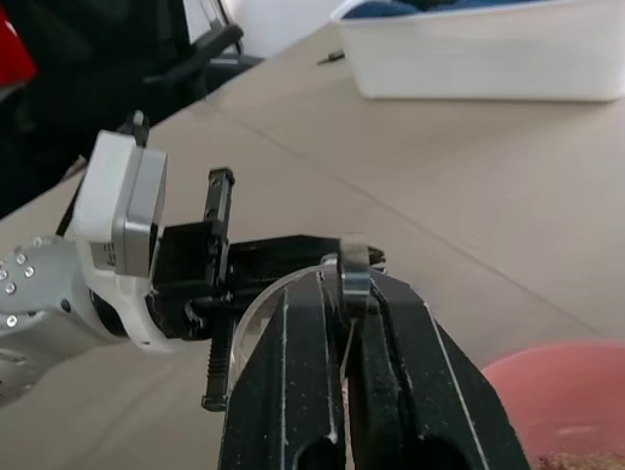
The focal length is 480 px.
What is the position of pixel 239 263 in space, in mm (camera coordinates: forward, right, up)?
(221, -34, -14)

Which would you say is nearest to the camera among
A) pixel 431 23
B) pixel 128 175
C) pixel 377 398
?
pixel 377 398

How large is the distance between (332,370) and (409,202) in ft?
1.07

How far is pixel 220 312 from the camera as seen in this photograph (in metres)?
0.21

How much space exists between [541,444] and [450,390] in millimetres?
185

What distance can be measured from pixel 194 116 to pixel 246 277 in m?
0.47

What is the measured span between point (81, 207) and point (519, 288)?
9.74 inches

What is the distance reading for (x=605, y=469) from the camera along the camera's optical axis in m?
0.20

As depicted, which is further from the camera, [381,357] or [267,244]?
[267,244]

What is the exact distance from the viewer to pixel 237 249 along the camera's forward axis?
0.737ft

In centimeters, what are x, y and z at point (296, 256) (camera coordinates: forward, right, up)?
(22.1, -0.8, -1.0)

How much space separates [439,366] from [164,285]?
15.3 cm

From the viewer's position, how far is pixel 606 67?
37.6 centimetres

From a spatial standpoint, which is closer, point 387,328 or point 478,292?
point 387,328

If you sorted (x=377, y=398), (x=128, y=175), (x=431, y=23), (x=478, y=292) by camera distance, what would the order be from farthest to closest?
1. (x=431, y=23)
2. (x=478, y=292)
3. (x=128, y=175)
4. (x=377, y=398)

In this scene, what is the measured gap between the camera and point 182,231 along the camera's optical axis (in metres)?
0.21

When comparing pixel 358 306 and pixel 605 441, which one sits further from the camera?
pixel 605 441

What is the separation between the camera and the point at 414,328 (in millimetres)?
71

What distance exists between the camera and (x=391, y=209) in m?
0.38

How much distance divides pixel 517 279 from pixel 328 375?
26.8 cm

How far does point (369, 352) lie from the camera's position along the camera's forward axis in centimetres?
6.8

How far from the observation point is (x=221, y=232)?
0.21 m

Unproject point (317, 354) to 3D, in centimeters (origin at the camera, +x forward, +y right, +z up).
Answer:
(6.5, 0.1, -1.6)
